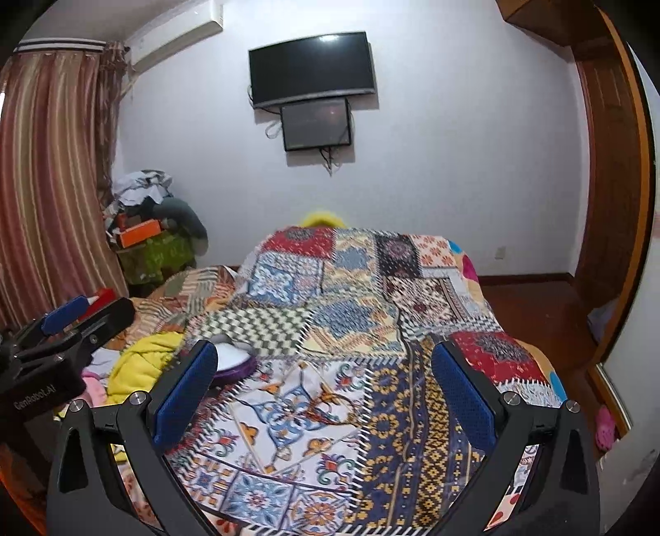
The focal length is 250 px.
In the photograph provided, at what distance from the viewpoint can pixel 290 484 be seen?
208mm

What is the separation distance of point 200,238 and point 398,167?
1.442 metres

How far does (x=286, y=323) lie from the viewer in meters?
0.457

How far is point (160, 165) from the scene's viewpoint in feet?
5.046

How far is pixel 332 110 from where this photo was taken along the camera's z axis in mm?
1213

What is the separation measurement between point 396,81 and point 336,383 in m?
1.557

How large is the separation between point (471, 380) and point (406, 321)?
48.0 cm

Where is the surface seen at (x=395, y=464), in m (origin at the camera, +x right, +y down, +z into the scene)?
(0.077, 0.200, 0.202)

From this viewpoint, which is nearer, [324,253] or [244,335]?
[244,335]

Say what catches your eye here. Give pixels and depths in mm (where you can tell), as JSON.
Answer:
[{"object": "bracelet", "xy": [334, 406]}, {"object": "box", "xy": [235, 361], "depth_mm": 387}]

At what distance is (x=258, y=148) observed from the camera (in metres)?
1.433

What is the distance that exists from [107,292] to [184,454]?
3.762 feet

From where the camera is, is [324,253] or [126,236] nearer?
[324,253]

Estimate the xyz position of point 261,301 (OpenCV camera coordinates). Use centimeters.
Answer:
(-16.0, 7.5, 66.1)

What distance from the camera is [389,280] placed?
0.731 m

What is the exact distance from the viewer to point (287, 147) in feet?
4.434

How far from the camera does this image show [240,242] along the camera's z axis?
174.3 centimetres

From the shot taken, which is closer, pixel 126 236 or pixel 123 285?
pixel 126 236
